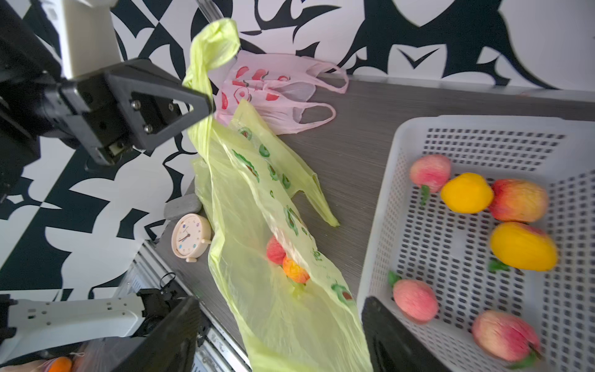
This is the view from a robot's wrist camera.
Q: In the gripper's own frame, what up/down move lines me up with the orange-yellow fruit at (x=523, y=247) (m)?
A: 0.112 down
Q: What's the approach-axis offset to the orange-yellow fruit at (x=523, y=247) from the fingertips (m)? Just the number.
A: 0.167
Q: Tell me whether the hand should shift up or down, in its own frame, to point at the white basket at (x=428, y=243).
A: down
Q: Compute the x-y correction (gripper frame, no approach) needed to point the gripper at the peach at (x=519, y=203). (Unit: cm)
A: 34.3 right, 6.9 down
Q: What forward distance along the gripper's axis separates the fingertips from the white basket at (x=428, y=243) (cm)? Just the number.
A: 24.6
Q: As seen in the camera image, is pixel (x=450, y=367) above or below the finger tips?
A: below
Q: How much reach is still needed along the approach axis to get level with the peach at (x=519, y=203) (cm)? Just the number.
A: 20.6
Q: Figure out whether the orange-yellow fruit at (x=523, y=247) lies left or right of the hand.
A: right
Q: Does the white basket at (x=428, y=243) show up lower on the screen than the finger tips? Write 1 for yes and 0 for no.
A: 0
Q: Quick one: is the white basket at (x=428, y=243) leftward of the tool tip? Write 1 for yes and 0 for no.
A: 0
